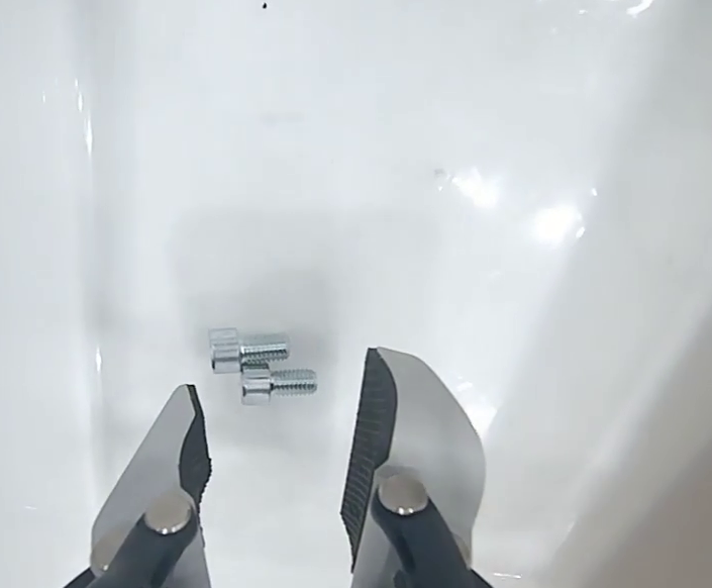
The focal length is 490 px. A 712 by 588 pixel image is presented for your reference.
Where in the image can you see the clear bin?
(372,87)

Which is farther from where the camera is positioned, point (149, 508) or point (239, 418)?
point (239, 418)

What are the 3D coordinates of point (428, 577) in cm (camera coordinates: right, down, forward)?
(1.1, 4.3, 7.0)

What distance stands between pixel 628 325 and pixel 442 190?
7.2 cm

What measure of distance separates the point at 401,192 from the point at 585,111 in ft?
0.165

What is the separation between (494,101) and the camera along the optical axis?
13.5cm

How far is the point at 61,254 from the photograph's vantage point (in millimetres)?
134

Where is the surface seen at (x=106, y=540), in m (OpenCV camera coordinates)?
(-0.041, 0.041, 0.074)

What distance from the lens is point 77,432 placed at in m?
0.152

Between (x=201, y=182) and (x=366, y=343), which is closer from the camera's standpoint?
(x=201, y=182)

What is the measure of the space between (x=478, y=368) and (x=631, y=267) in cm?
5.3

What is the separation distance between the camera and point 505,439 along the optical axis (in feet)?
0.566

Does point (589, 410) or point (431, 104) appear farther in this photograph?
point (589, 410)

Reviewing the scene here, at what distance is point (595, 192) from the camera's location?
145mm

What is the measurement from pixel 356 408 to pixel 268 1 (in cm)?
11.7

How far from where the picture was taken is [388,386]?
0.349 feet

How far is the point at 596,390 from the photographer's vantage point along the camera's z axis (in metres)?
0.165

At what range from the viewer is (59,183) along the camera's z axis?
0.128 metres
